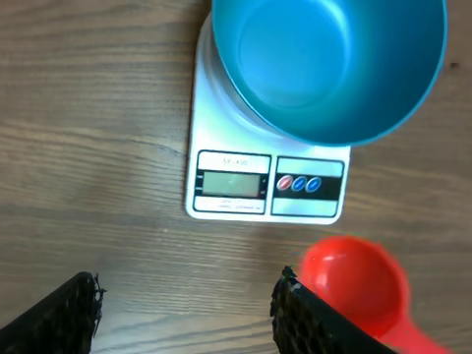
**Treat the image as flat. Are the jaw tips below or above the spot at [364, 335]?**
above

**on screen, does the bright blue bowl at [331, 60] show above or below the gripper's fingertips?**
above

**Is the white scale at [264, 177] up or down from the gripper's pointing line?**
down

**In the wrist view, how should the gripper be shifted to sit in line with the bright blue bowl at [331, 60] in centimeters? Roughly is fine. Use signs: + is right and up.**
(+12, +4)

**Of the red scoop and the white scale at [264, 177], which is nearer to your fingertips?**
red scoop

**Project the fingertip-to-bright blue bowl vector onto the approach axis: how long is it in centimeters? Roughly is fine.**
22

